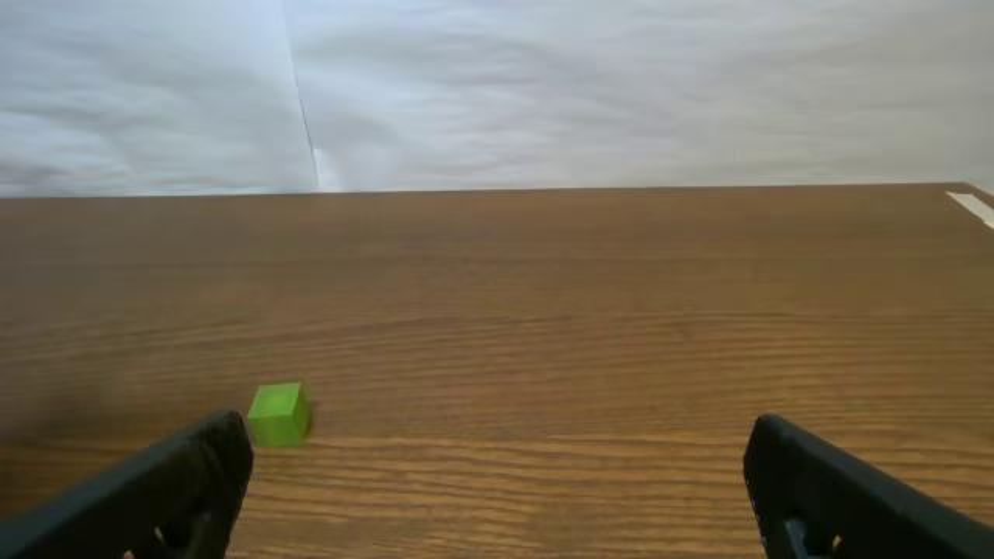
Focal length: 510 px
How far away from the fingertips is the green cube at 281,410?
~23.8 cm
